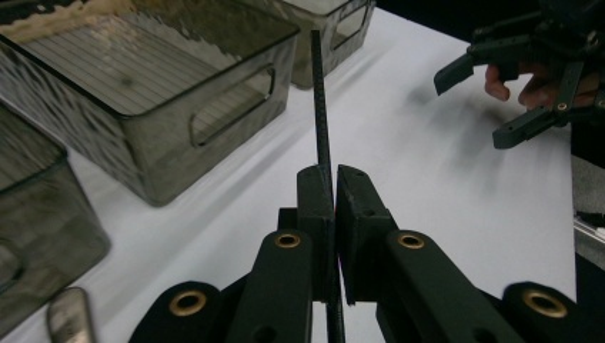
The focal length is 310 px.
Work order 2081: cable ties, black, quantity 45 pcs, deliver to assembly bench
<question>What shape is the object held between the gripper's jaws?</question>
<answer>Long, thin and straight</answer>
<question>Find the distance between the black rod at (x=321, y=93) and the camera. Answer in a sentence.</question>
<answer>That's 0.131 meters.</answer>
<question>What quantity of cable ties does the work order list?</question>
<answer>45 pcs</answer>
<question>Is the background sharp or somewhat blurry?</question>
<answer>Somewhat blurry</answer>
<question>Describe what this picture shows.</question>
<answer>A black gripper holds a thin dark strip over a white table with see-through smoky containers on the left and another black gripper with a person's fingers at the upper right.</answer>
